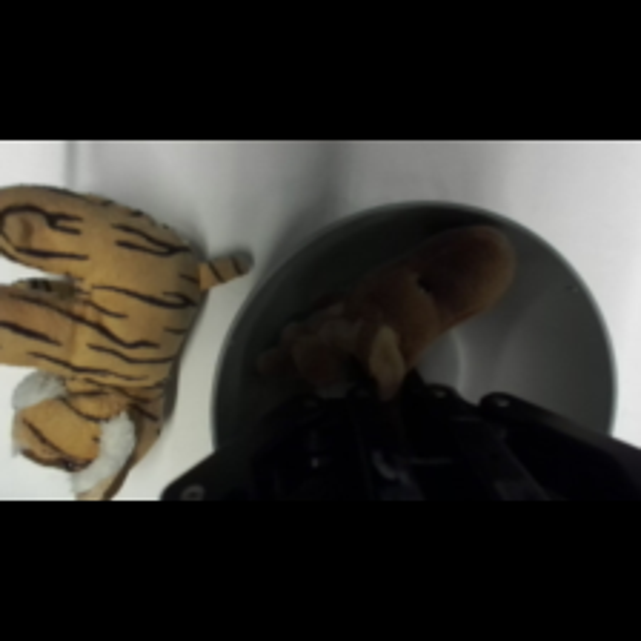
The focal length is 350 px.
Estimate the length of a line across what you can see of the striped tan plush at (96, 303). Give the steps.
Physical size ~ 12.4 cm
Opposite edges: (37, 462), (132, 210)
Apparent size = sqrt((132 - 37)**2 + (462 - 210)**2) = 269 px
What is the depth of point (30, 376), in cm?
16.4
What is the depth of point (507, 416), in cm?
10.5
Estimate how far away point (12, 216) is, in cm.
11.7
